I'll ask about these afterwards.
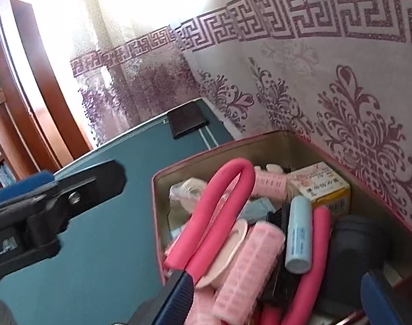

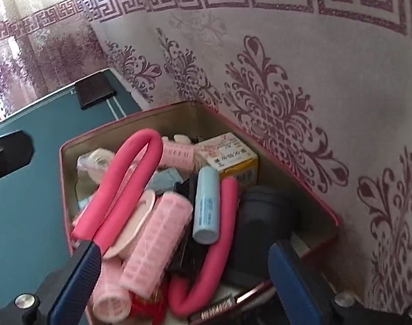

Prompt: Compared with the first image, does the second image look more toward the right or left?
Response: right

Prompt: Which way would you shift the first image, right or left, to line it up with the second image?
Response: left

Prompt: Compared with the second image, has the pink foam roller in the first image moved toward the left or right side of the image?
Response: right

